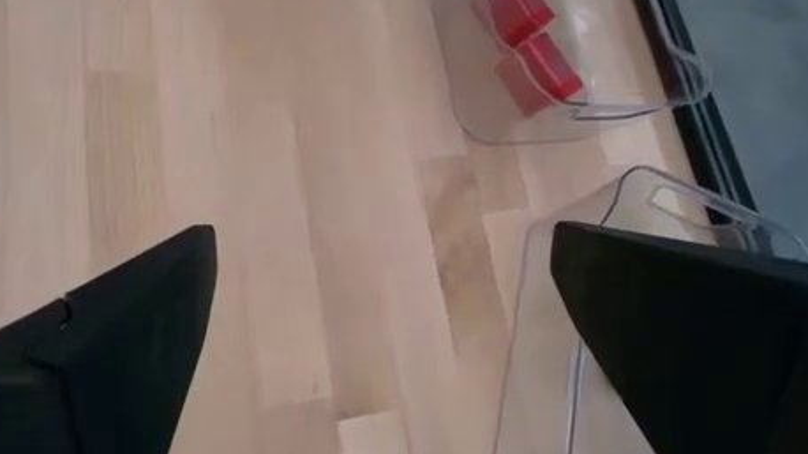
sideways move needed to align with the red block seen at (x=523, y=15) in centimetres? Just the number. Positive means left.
-14.1
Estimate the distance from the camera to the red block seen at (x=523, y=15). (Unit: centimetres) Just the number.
47.2
